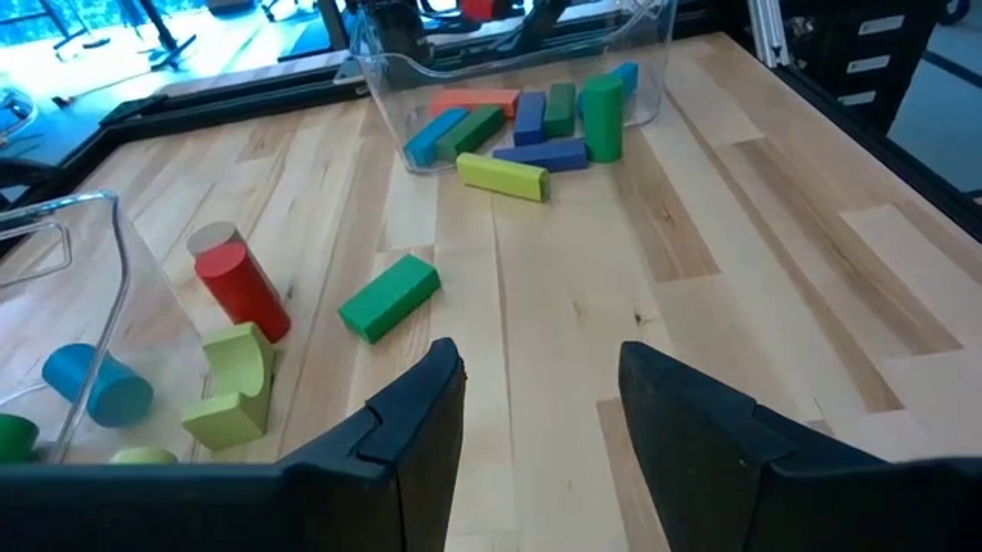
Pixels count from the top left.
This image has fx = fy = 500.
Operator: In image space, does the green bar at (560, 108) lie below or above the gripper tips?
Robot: The green bar at (560, 108) appears above the gripper tips in the 2D image.
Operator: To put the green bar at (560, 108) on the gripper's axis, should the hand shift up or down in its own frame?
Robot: In the tool frame, the vertical direction toward the green bar at (560, 108) is up.
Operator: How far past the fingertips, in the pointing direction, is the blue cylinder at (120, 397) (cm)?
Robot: 13.3 centimetres forward.
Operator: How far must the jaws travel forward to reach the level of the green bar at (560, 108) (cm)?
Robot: About 35.2 centimetres, forward only.
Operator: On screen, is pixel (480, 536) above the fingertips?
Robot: No.
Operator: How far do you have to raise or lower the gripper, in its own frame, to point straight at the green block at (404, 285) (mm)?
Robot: The up/down offset of the green block at (404, 285) from the tool axis, in the gripper frame, is 53 millimetres down.
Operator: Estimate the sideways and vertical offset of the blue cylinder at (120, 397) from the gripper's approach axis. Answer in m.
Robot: The sideways and vertical offset from the gripper's axis to the blue cylinder at (120, 397) is 0.215 metres left and 0.096 metres down.
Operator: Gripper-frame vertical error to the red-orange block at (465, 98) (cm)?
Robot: The gripper's vertical error to the red-orange block at (465, 98), expressed in its own frame, is 5.7 centimetres up.
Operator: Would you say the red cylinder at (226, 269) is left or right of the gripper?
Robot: The red cylinder at (226, 269)? left.
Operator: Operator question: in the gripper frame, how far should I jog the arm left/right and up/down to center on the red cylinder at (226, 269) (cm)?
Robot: In the tool frame, pointing the fingers straight at the red cylinder at (226, 269) calls for a shift of 16.1 centimetres left and 3.3 centimetres down.
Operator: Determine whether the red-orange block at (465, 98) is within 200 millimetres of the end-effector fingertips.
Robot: no
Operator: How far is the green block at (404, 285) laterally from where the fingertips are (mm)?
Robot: 68 millimetres left or so.
